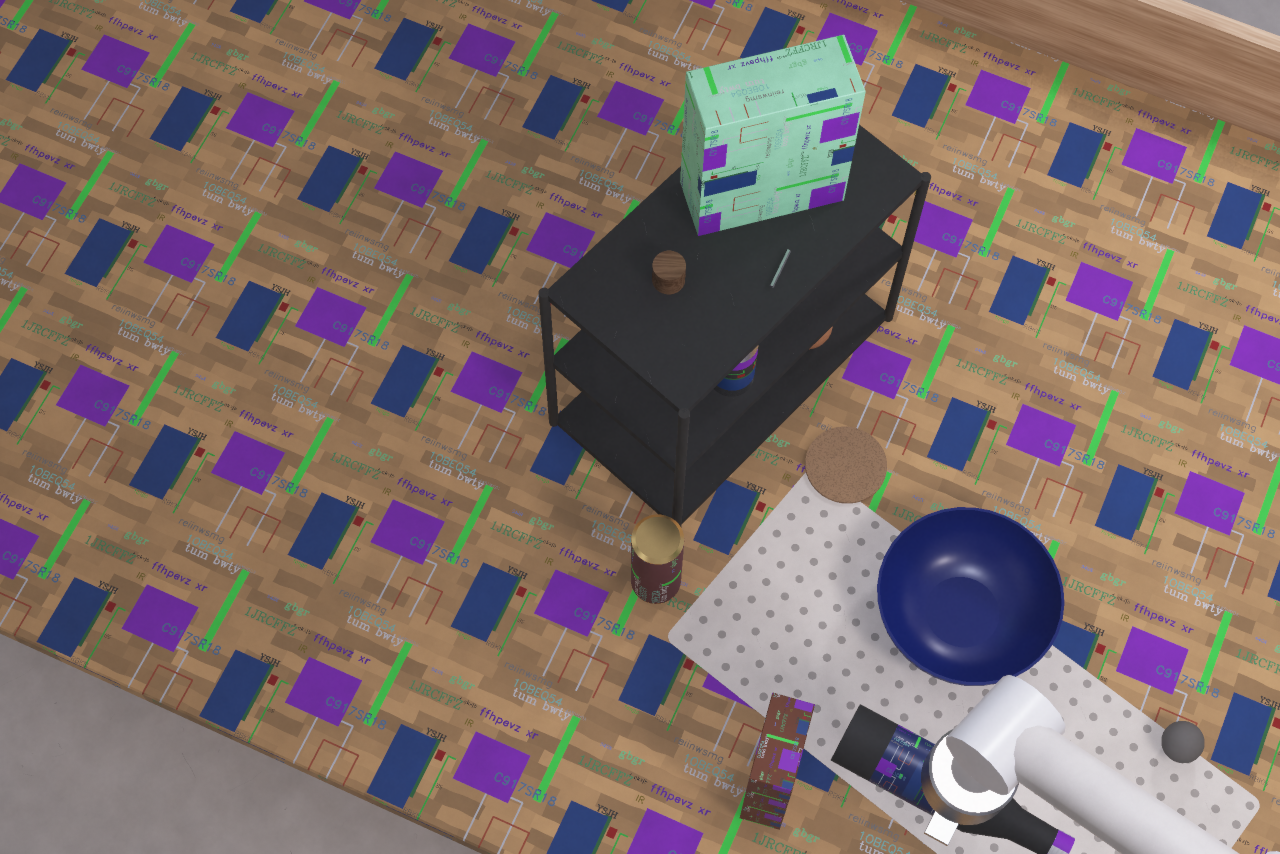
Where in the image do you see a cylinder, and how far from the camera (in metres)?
(668, 272), 1.954 metres

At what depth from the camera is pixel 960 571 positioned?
7.203 feet

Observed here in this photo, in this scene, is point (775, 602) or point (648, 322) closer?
point (648, 322)

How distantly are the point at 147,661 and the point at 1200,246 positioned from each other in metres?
1.25

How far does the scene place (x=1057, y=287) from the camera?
2.33m

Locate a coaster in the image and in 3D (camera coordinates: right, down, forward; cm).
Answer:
(846, 465), at (22.3, 4.2, 224.3)

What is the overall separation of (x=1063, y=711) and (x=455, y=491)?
681 mm

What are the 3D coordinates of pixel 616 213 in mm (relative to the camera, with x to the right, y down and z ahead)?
(-27, -244, 2368)

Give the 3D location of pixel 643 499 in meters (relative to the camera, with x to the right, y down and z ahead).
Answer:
(0.004, 0.078, 2.225)

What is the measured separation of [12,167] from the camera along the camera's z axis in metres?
2.38

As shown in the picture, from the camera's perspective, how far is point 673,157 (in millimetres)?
2398

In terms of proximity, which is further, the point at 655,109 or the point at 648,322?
the point at 655,109

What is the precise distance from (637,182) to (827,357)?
0.31 m

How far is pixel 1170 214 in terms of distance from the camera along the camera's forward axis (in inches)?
93.44

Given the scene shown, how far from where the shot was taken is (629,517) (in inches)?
87.50

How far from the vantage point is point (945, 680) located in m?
2.09

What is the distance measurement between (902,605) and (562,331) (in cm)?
48.5

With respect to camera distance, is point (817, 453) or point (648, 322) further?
point (817, 453)

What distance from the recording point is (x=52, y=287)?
2325 millimetres
